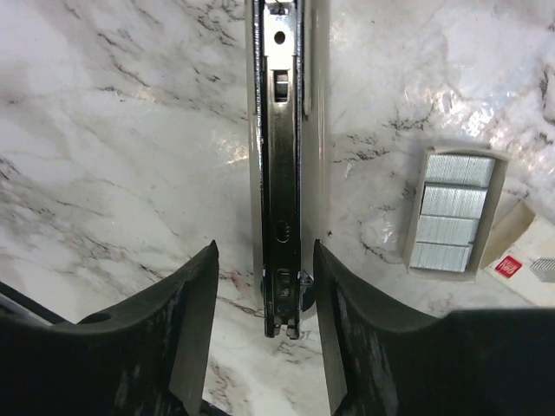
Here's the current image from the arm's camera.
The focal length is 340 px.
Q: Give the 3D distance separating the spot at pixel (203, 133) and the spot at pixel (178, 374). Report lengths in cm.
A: 10.4
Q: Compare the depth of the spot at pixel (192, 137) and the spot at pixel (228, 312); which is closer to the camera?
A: spot at pixel (192, 137)
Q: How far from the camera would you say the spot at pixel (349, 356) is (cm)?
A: 7.4
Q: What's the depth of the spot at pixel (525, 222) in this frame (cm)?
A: 14.9
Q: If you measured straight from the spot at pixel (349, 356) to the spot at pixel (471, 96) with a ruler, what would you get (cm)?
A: 11.6
